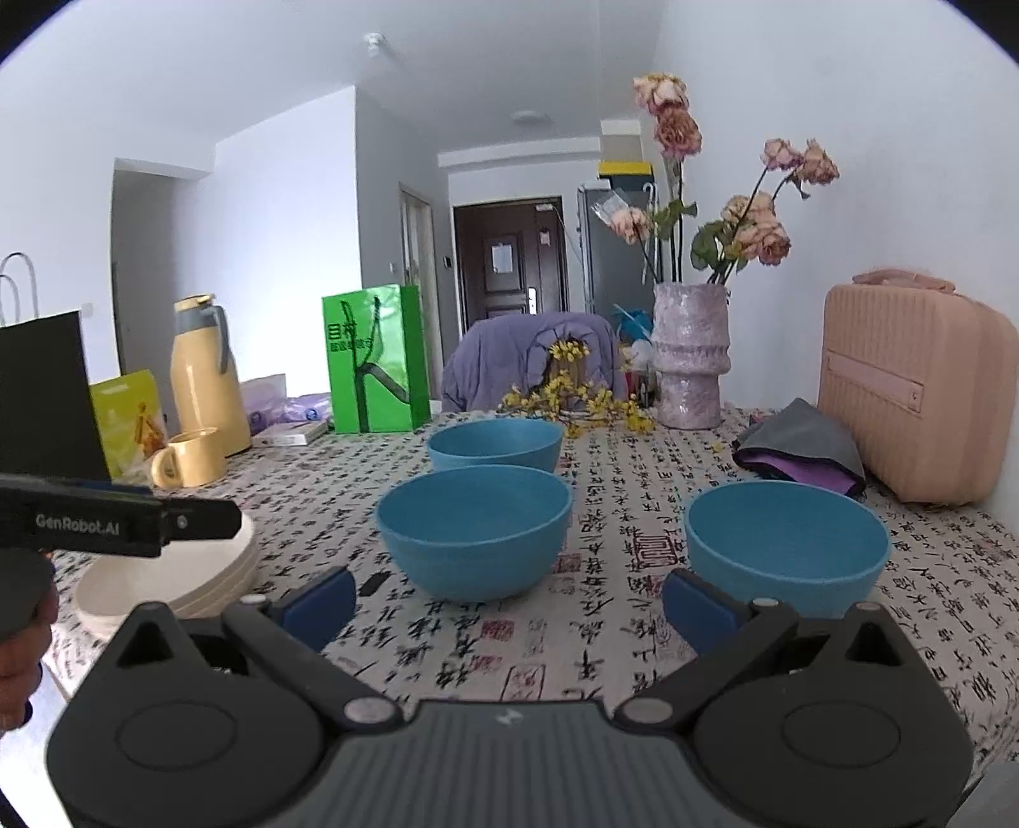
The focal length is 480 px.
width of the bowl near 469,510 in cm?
Approximately 12.3 centimetres.

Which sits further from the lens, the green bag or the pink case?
The green bag.

